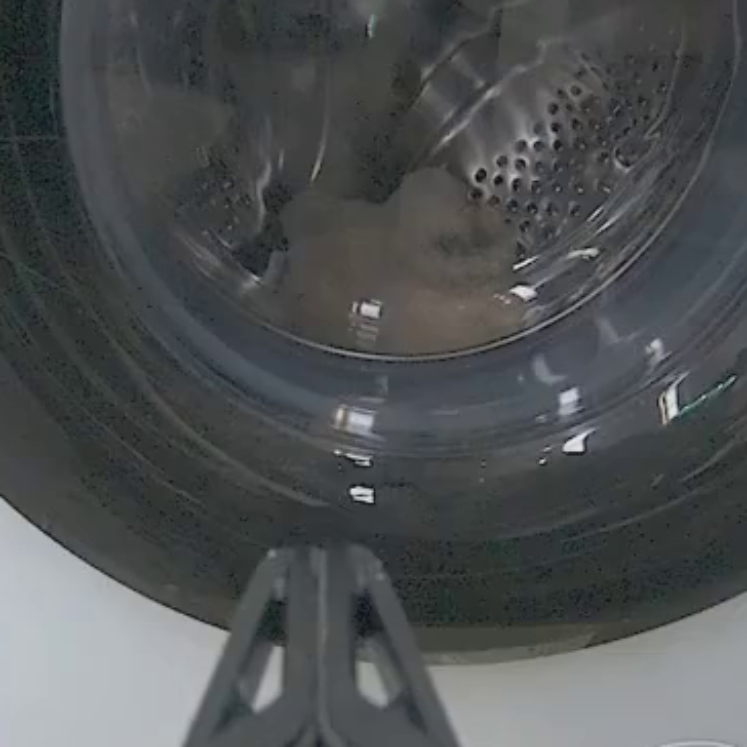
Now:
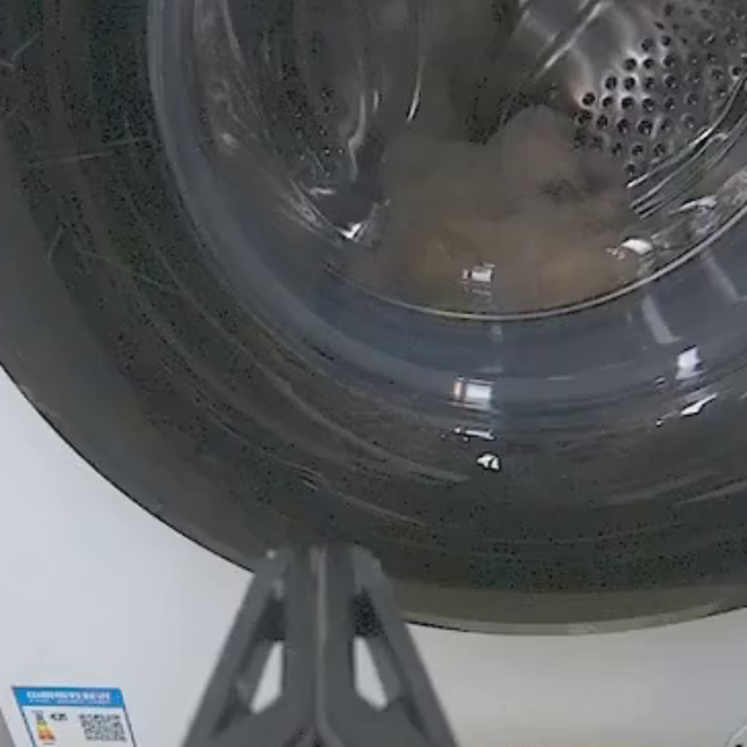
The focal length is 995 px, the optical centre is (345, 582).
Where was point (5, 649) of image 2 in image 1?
out of view
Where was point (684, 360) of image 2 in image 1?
[565, 397]
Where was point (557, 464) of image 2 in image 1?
[434, 498]
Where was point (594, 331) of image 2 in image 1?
[478, 373]
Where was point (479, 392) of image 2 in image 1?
[361, 419]
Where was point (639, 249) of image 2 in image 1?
[524, 294]
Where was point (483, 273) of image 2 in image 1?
[371, 308]
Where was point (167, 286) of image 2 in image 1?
[61, 293]
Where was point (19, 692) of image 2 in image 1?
out of view
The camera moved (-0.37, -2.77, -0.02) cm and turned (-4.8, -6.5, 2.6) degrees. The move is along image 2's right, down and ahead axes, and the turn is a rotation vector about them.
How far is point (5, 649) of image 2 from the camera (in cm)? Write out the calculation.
Same point in image 1: out of view, so can't triangulate
Depth by eye: about 57.4 cm
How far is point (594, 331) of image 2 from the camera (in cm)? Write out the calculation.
Same point in image 1: (478, 373)
Lens distortion: small
Corrected for the turn = (478, 373) rotated by (4.8, 6.5, -2.6) degrees = (587, 270)
Parallax in y = 270 - 331 = -61 px
Pixels from centre = 270 - 582 = -312 px
Depth = (focal length * move down - pixels from centre * move ahead) / parallax = (995 * (-2.77) - (-312) * (-0.02)) / (-61) = (-2756.15 - 6.24) / (-61) = -2762.39 / (-61) = 45.3 cm
